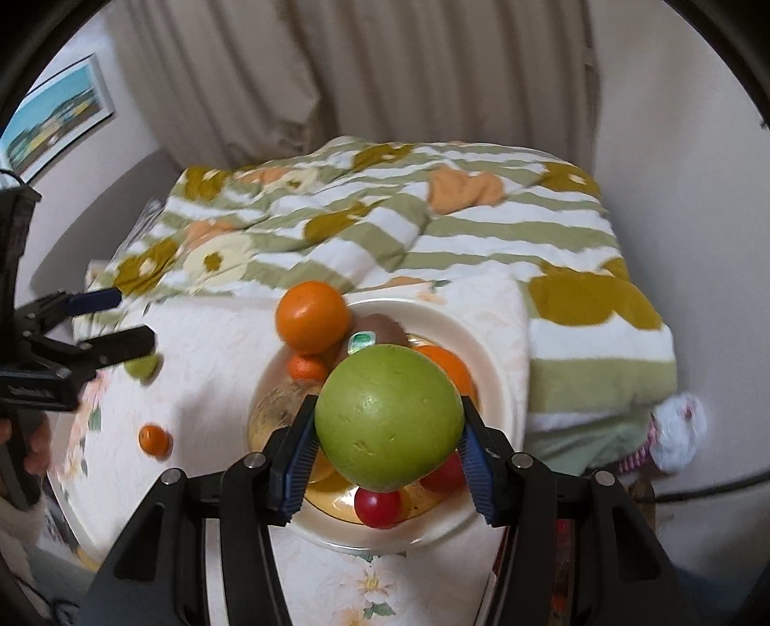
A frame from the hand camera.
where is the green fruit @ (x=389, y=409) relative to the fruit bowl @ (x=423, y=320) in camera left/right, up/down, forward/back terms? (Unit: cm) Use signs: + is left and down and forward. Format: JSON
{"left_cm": 3.1, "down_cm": 3.1, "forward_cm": -15.9}
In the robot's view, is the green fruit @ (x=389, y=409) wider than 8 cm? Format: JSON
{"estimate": false}
